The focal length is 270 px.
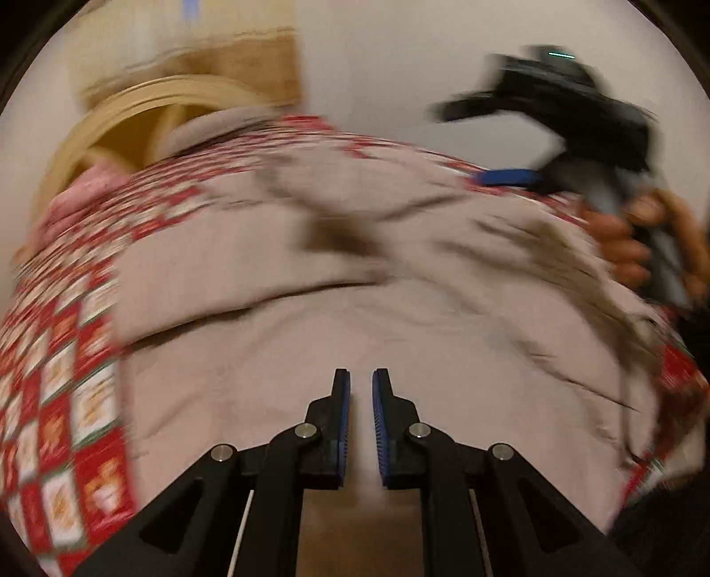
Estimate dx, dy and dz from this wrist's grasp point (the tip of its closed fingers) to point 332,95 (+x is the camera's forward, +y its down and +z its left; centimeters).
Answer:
(140.8, -153.6, 17.6)

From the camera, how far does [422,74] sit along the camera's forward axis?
3.687ft

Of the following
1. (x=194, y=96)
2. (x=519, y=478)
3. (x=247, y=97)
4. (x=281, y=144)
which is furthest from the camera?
(x=247, y=97)

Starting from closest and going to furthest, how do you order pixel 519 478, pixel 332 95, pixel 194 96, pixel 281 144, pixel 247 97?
pixel 519 478
pixel 281 144
pixel 194 96
pixel 247 97
pixel 332 95

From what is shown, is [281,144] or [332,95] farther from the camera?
[332,95]

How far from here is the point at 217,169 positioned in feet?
2.177

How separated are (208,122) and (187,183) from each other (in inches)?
26.35

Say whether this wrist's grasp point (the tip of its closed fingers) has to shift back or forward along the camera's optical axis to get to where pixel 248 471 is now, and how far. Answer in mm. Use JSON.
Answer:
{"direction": "back", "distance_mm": 71}

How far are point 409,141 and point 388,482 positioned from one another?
1.865 m

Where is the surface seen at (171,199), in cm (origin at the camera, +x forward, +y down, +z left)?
(52.9, -26.1, 46.3)

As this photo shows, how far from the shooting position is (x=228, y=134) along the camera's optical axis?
1029mm

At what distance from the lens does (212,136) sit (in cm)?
97.6

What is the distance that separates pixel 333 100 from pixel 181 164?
127.3 cm

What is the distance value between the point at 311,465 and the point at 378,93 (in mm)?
2025

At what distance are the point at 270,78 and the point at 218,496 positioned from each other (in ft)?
6.276

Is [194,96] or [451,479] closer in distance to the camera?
[451,479]

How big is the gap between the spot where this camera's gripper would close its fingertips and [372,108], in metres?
2.021

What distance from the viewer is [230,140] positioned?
3.472 ft

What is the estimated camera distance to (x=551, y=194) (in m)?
0.166

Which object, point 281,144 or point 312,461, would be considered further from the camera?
point 281,144

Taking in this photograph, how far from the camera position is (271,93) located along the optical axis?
1272 mm

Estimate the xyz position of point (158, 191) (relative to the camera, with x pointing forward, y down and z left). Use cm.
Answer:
(60.9, -33.9, 59.7)

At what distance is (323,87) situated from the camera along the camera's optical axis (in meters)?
1.457

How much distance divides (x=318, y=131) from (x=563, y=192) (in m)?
1.091

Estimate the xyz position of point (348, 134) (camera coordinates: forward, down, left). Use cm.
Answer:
(88.2, -63.8, 3.4)

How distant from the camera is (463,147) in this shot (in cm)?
126.1

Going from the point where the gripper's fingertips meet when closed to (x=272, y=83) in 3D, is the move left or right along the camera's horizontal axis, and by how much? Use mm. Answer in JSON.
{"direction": "left", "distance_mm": 525}
